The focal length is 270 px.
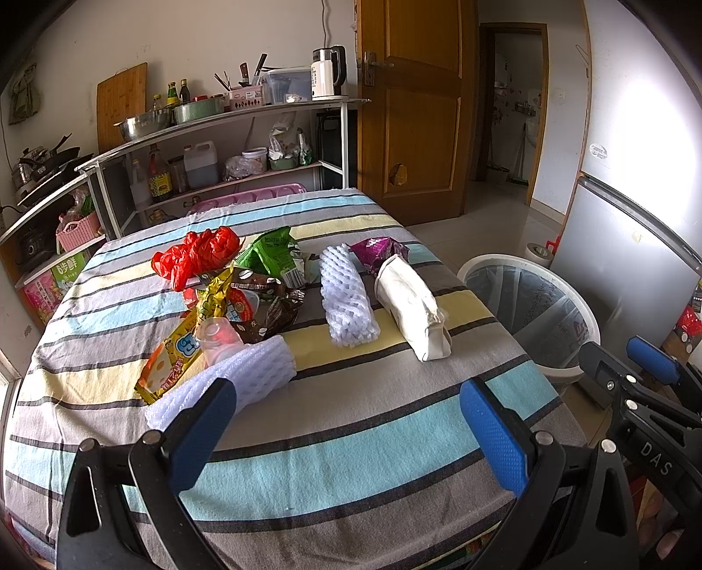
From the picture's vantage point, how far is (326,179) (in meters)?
1.331

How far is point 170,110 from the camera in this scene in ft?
2.370

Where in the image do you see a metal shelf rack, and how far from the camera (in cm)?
[220, 145], 108.2 cm

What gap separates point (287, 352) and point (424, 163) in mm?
1456

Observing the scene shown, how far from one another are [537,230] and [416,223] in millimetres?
1040

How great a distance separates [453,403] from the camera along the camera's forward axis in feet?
0.553

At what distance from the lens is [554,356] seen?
350 mm

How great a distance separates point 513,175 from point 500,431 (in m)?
3.834

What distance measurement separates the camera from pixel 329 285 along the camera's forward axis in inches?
9.26

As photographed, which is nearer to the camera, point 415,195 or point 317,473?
point 317,473

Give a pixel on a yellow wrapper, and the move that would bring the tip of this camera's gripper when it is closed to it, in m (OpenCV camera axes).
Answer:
(171, 364), offset (-0.130, 0.012, 0.036)

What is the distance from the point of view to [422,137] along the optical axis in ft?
3.944

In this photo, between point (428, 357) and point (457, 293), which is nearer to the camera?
point (428, 357)

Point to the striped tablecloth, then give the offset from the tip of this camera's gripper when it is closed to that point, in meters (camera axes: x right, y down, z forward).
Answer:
[351, 439], offset (0.003, 0.051, 0.023)

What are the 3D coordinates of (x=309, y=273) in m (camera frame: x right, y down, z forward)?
(-0.037, -0.028, 0.267)

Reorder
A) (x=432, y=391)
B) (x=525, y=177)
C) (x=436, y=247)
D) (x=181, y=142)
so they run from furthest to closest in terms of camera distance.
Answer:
1. (x=525, y=177)
2. (x=436, y=247)
3. (x=181, y=142)
4. (x=432, y=391)

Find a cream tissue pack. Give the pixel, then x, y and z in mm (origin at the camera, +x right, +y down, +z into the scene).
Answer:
(413, 307), at (49, 4, 196)

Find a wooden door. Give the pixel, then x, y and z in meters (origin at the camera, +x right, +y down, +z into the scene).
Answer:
(413,110), at (0.330, -0.959, 1.078)

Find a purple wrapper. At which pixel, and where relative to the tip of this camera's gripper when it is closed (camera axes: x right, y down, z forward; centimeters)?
(377,250), offset (3.1, -8.5, 13.4)

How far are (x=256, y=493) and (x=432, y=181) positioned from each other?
1612 millimetres

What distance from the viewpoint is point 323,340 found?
8.58 inches

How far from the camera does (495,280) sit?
406mm

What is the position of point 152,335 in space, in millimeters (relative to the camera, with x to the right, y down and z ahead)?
(-195, 34, 218)
